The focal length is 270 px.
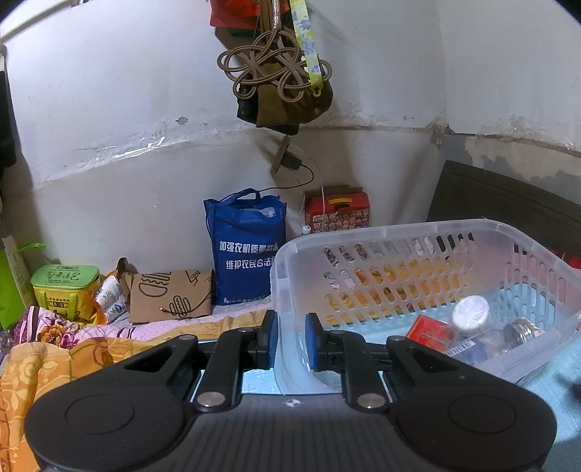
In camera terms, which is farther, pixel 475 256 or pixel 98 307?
pixel 98 307

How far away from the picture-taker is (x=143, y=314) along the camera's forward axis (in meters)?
0.85

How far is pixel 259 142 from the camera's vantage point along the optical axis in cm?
89.0

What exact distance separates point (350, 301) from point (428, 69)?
1316mm

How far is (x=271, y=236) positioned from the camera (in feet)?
2.89

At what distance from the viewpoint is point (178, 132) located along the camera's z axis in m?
0.78

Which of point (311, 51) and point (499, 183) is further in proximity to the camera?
point (499, 183)

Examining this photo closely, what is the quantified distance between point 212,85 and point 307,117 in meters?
0.36

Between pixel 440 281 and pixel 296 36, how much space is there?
0.70 m

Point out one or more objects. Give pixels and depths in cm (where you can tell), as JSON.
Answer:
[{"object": "clear perforated plastic basket", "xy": [399, 232]}, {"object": "pouch", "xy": [275, 73], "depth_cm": 59.9}, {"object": "brown paper bag", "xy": [170, 296], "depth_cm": 90.3}, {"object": "red patterned box", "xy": [337, 214], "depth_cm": 105.7}, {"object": "green tin", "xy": [65, 286], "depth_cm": 68.7}, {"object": "clear bottle", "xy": [504, 335]}]

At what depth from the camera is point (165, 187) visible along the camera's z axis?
0.84 m

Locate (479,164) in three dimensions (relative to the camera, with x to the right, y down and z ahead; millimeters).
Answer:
(891, -448, 994)

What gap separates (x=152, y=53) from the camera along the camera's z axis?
62.5 centimetres

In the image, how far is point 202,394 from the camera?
2.41 inches

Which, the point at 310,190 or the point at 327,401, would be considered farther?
the point at 310,190

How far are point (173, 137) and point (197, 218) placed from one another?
303mm

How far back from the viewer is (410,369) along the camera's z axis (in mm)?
69

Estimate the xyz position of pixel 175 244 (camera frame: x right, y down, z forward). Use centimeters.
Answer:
(-43.0, -5.5, 93.7)
